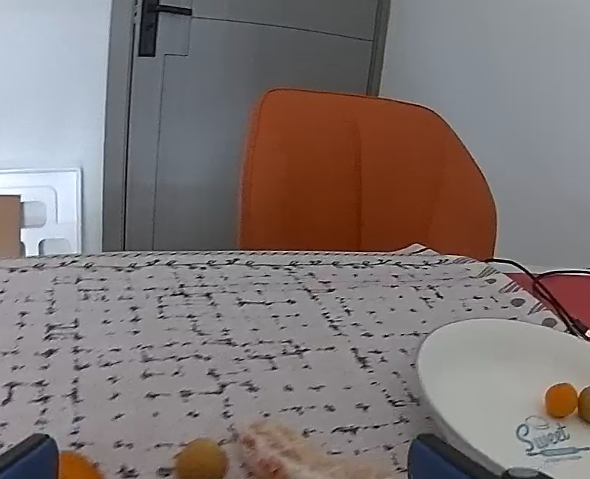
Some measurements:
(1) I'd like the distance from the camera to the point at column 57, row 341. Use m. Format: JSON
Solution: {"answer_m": 0.366}
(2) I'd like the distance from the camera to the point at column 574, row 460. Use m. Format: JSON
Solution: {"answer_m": 0.311}
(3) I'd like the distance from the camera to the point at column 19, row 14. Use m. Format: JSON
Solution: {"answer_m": 1.411}
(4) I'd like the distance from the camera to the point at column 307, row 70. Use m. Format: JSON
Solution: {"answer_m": 1.772}
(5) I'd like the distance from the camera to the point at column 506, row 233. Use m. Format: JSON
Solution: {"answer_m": 1.305}
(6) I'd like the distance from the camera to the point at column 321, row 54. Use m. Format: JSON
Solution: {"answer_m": 1.772}
